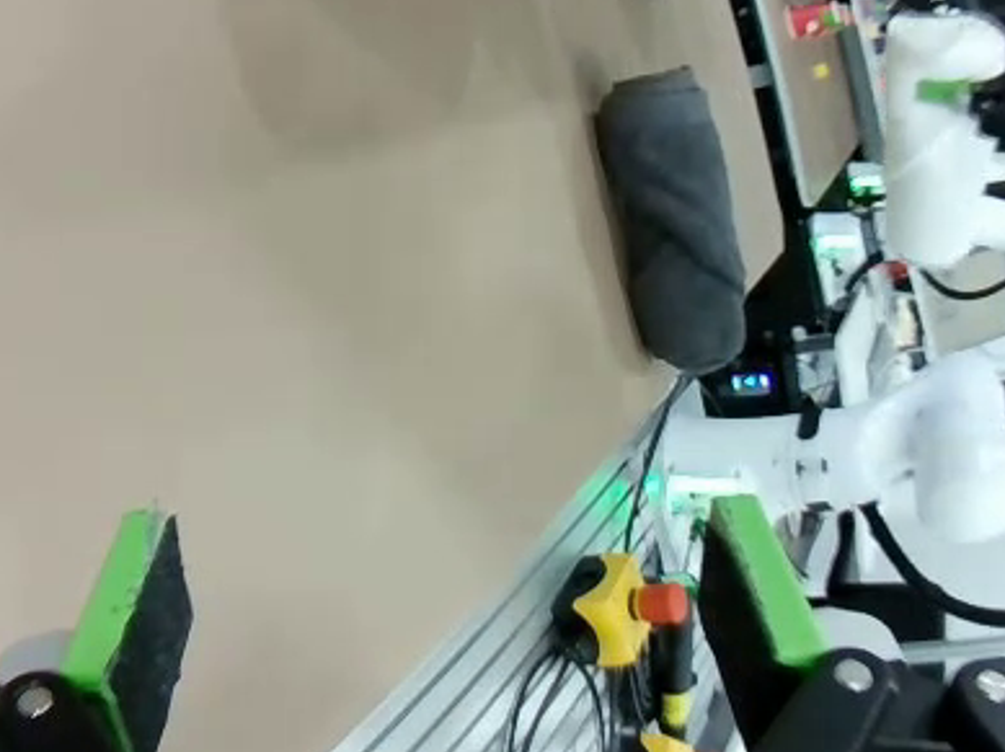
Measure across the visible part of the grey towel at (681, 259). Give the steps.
True size ≈ 21.0 cm
Endpoints: (641, 77), (706, 372)
Size in pixels = √((706 - 641)² + (372 - 77)²) = 302 px
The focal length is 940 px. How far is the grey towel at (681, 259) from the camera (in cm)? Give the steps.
Depth = focal length × true size / size in pixels = 940 × 21.0 / 302 = 65.4 cm
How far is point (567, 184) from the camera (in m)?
0.58
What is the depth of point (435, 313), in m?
0.44
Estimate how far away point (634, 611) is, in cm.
77.6
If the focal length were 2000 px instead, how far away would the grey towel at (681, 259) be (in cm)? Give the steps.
Depth = focal length × true size / size in pixels = 2000 × 21.0 / 302 = 139.1 cm
